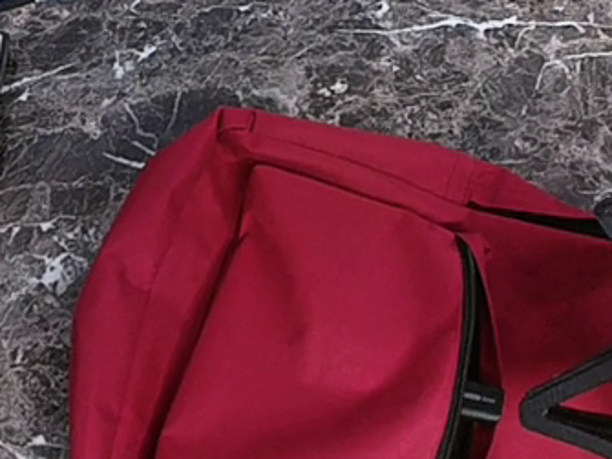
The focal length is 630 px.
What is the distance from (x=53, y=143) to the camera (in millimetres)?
432

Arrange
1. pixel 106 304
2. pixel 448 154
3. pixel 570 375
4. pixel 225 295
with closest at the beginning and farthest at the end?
pixel 570 375 → pixel 106 304 → pixel 225 295 → pixel 448 154

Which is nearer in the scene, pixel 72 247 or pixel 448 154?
pixel 72 247

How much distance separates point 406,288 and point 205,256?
0.12 metres

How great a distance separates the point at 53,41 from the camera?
466 millimetres

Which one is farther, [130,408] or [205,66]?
[205,66]

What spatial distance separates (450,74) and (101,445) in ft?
1.34

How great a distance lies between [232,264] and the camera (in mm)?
378

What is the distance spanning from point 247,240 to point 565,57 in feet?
1.29

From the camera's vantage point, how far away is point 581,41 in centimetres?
58.9

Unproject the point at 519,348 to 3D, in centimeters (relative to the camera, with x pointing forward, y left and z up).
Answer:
(40.7, -14.6, -8.2)

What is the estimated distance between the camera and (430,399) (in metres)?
0.33

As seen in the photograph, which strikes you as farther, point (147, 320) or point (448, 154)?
point (448, 154)

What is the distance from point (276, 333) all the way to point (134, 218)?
0.352ft

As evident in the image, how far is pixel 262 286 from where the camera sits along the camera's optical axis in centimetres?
37.0

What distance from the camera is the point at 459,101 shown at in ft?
1.71

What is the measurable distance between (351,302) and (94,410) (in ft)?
0.52

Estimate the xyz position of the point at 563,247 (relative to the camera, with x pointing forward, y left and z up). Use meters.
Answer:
(0.426, -0.185, -0.014)

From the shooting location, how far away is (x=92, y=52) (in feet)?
1.54

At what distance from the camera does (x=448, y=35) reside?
549mm

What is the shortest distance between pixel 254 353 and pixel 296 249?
0.07 m

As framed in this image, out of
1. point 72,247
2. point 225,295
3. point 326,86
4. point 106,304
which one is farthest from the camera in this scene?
point 326,86

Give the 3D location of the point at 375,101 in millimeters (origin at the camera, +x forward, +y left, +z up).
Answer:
(502, -57, 104)
